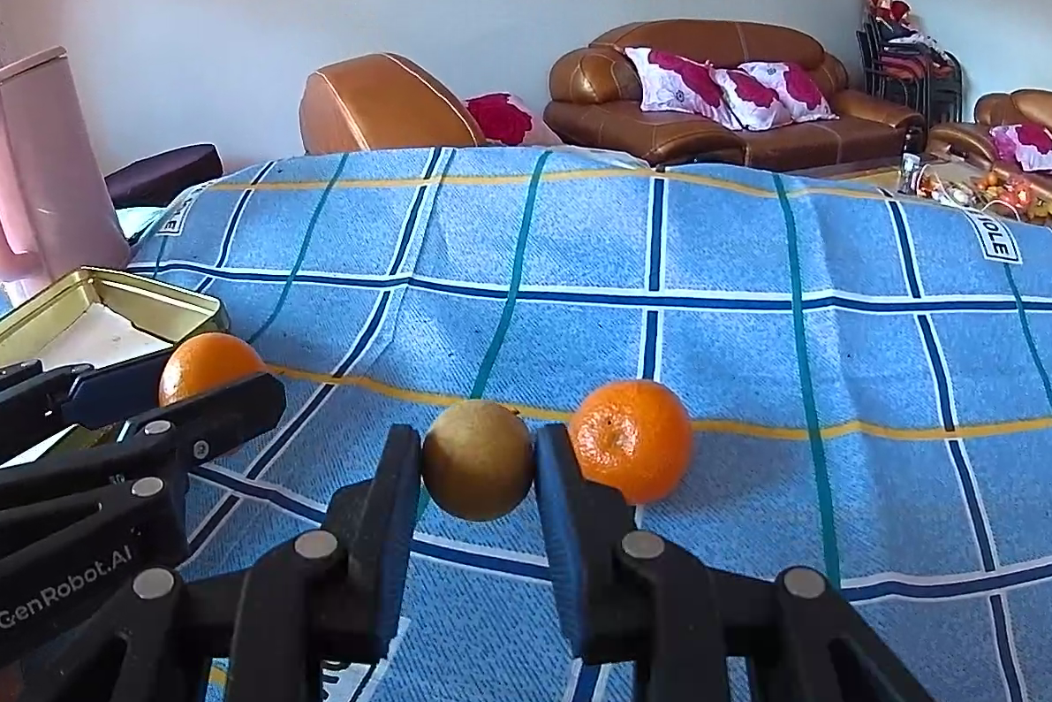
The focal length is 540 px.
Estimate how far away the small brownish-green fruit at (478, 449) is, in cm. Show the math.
Actual span ≈ 2.7 cm
Opposite edges: (478, 400), (478, 521)
Span in the image = 521 − 400 = 121 px
Distance = focal length × actual span / span in the image = 540 × 2.7 / 121 = 12.0 cm
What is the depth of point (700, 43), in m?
2.42
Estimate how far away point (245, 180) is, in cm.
41.8
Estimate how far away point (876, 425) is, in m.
0.18
